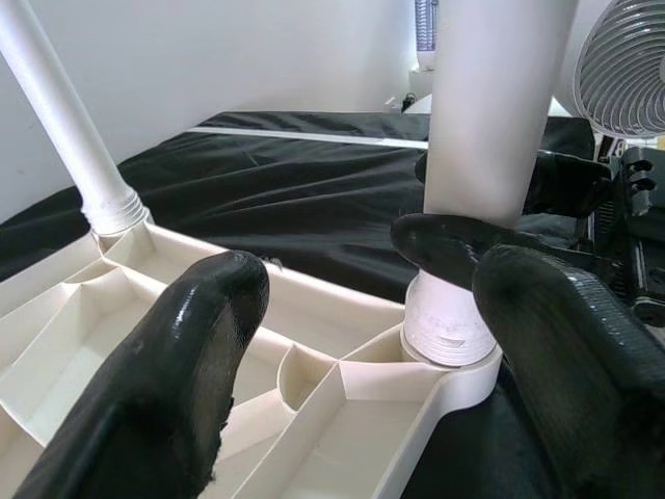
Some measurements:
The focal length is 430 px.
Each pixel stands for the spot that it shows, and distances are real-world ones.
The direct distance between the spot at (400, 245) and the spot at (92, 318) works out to 9.2 in.
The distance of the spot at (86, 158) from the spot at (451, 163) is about 11.8 in.
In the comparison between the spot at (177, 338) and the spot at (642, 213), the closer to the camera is the spot at (177, 338).
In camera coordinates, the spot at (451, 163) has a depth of 6.0 in.
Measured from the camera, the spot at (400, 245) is 6.8 in away.
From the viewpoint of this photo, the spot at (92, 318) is 11.5 in away.
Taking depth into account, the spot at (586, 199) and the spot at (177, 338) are 8.2 in apart.
